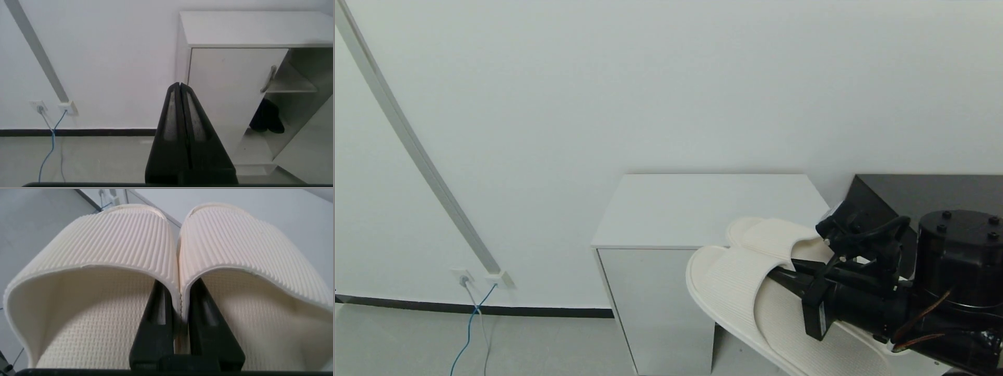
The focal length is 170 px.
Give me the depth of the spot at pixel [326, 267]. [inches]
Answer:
11.8 inches
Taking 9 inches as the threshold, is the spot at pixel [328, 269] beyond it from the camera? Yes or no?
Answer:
yes
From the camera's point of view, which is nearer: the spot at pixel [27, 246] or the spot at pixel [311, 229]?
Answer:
the spot at pixel [311, 229]
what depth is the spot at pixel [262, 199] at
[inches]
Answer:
15.1 inches
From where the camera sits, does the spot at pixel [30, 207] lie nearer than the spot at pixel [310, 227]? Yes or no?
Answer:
no
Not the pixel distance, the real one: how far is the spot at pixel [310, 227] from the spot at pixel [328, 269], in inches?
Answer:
4.2 inches
